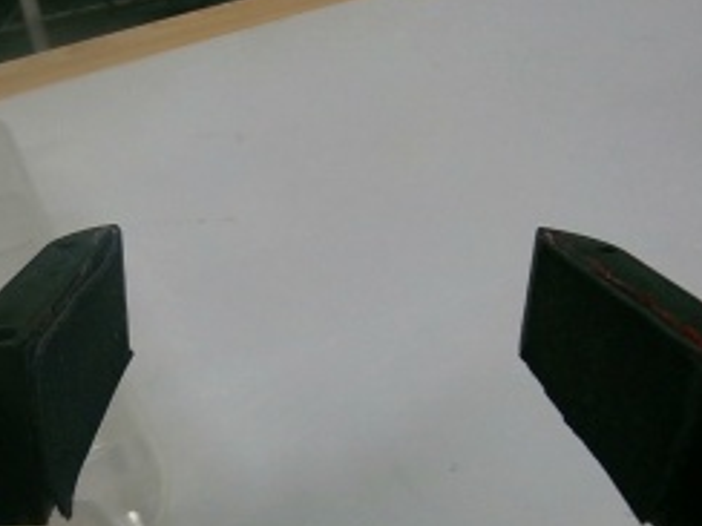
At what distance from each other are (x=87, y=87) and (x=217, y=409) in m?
0.254

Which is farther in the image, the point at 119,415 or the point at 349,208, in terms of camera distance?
the point at 349,208

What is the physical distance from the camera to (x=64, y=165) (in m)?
0.326

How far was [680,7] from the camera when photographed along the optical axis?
0.488 m

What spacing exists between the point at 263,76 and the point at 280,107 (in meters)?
0.039

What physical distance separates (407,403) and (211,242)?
118 millimetres

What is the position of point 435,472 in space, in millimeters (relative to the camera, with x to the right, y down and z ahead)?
(28, 72, 223)

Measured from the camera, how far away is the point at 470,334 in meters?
0.265

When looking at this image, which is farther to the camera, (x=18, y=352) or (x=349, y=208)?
(x=349, y=208)

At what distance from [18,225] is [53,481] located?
0.202 meters

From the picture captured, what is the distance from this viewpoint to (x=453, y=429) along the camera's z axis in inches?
9.25

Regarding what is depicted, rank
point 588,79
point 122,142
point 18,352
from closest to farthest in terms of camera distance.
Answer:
point 18,352, point 122,142, point 588,79

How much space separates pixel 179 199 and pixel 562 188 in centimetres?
19.5

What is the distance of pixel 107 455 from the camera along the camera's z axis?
0.216 m

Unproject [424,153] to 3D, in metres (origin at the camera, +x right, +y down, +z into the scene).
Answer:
(0.039, -0.060, 0.348)

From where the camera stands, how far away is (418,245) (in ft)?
0.979

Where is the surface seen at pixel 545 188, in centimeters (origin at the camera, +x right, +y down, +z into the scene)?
(9.7, -3.8, 33.2)

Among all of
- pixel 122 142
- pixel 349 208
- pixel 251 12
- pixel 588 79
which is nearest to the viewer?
pixel 349 208

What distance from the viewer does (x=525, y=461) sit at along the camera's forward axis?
22.9 cm

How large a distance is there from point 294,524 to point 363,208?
0.158m

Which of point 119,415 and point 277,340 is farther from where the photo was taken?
point 277,340

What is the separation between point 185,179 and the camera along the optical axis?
1.057 feet

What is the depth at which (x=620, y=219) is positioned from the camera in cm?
31.8
